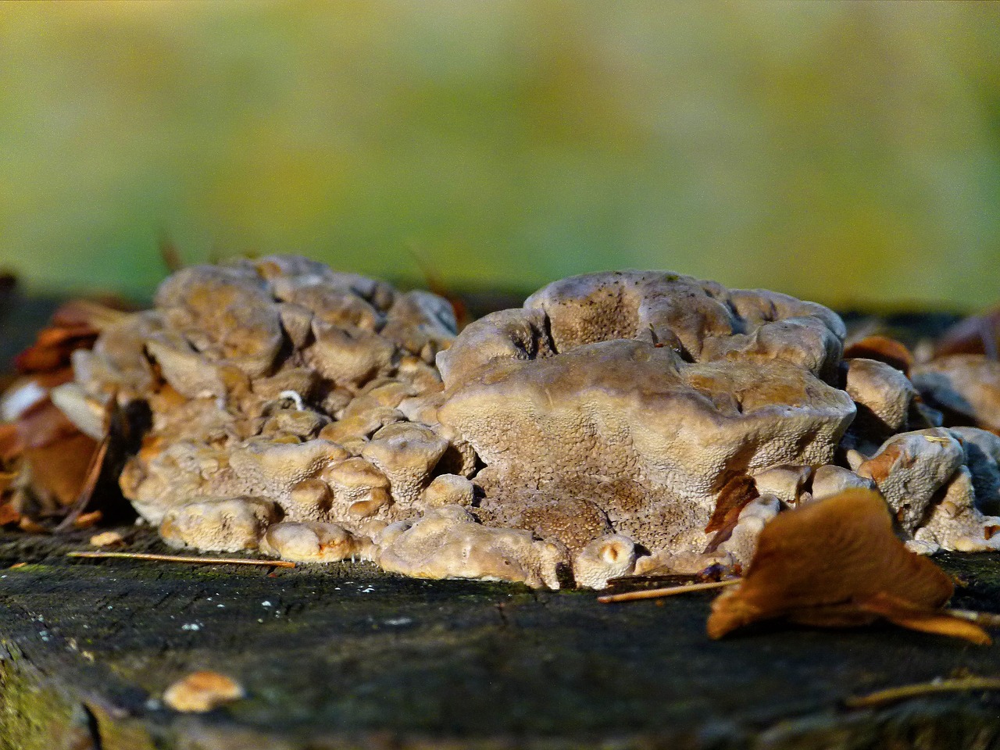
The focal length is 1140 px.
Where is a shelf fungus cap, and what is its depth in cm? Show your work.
Pixel: (640, 401)
Edges: (445, 425), (835, 374)
Size in pixels = sqrt((835 - 445)**2 + (425 - 374)**2) = 393 px
Real size ~ 6.5 cm
Depth = focal length * real size / size in pixels = 1140 * 6.5 / 393 = 18.9 cm
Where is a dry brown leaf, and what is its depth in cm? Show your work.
Pixel: (834, 571)
Edges: (712, 603), (940, 569)
Size in pixels = sqrt((940 - 712)**2 + (603 - 569)**2) = 231 px
Real size ~ 3.0 cm
Depth = focal length * real size / size in pixels = 1140 * 3.0 / 231 = 14.8 cm
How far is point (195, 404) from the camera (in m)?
0.236
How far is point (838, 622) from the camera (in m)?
0.153
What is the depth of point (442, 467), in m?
0.202
